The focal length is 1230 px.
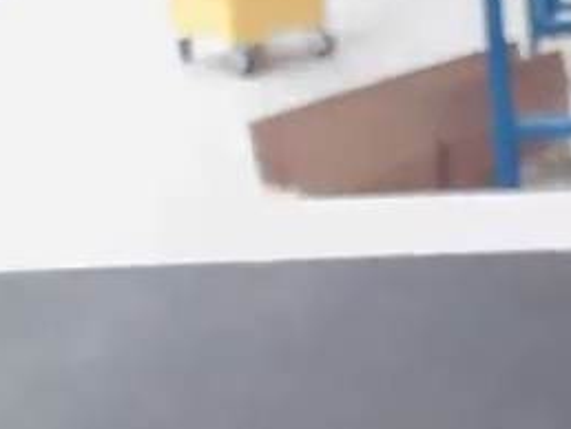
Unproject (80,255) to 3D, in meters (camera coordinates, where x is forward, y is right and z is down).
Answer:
(1.110, -0.189, 0.035)

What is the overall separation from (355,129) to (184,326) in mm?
2377

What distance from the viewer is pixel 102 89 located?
501.1 centimetres

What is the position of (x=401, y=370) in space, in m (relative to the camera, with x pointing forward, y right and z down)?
(0.801, 0.077, 0.103)

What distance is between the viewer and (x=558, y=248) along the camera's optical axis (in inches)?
38.01

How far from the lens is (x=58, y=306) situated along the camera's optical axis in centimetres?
99.0

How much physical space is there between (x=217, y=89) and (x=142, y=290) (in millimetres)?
3792

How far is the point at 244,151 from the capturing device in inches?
154.04

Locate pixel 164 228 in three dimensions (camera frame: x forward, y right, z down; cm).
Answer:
(114.8, -11.4, 1.2)

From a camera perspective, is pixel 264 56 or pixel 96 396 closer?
pixel 96 396

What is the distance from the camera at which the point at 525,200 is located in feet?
3.607

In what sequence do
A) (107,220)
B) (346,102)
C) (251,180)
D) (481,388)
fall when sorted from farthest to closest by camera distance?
(251,180) → (346,102) → (107,220) → (481,388)

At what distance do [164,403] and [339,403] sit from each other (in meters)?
0.119

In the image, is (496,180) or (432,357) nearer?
(432,357)

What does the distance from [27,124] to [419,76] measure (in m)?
1.982

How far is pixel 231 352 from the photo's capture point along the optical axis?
0.859 m

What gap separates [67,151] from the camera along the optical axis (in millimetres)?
4238

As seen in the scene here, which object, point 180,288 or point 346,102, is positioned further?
point 346,102

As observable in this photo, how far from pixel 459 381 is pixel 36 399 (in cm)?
29.3

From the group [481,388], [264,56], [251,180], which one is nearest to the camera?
[481,388]

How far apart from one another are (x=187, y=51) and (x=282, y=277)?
452.7 centimetres

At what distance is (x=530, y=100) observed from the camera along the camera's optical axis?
348.1 centimetres

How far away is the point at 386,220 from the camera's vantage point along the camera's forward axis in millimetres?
1091
